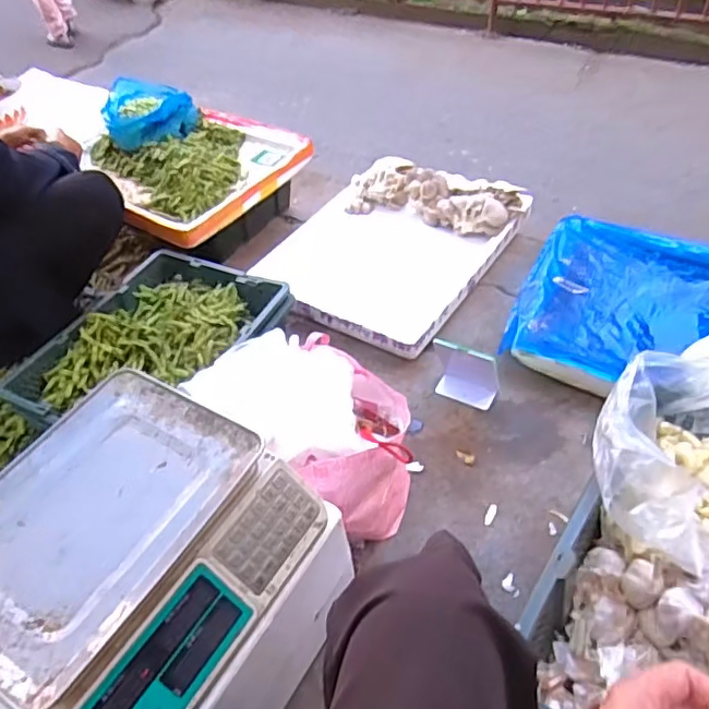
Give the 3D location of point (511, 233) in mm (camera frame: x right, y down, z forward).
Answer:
(375, -289, 1488)

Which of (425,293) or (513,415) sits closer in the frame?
(513,415)

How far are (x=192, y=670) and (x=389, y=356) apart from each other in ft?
2.475

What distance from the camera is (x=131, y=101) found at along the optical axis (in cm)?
163.2

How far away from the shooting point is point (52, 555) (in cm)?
63.2

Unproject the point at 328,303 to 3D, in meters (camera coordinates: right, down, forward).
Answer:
(-0.055, -0.109, 1.333)

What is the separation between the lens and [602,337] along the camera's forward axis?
1.232 metres

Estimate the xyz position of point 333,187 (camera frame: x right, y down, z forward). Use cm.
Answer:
(-6.2, -48.7, 180.6)

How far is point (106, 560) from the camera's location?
24.62 inches

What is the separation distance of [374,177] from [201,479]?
1.136 meters

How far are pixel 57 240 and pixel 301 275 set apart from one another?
0.503 metres

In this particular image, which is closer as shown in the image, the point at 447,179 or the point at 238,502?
the point at 238,502

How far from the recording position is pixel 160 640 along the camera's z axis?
0.596 meters

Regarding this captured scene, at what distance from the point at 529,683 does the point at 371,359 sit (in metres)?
0.839

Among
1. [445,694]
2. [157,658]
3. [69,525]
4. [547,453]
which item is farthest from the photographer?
[547,453]

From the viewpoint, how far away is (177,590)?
616 mm

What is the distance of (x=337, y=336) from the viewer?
132.1 cm

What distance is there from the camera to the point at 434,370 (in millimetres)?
1236

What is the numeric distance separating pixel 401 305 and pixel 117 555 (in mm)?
832

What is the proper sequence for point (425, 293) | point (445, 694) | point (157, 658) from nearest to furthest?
point (445, 694) → point (157, 658) → point (425, 293)

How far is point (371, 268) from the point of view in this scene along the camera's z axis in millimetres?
1431

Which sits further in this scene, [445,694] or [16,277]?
[16,277]

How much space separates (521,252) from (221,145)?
0.811m
